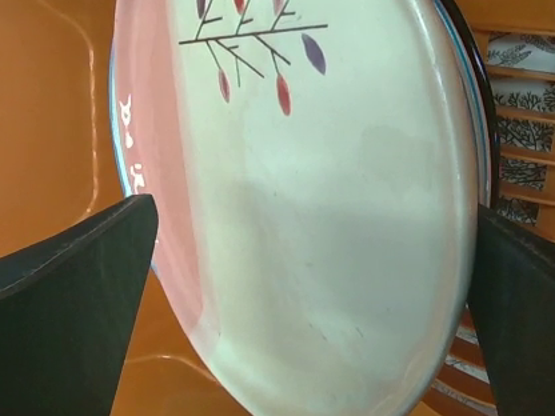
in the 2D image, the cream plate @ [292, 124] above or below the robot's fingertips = Above.
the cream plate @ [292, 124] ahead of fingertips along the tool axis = 1.5 in.
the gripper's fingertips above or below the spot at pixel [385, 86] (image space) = Below.
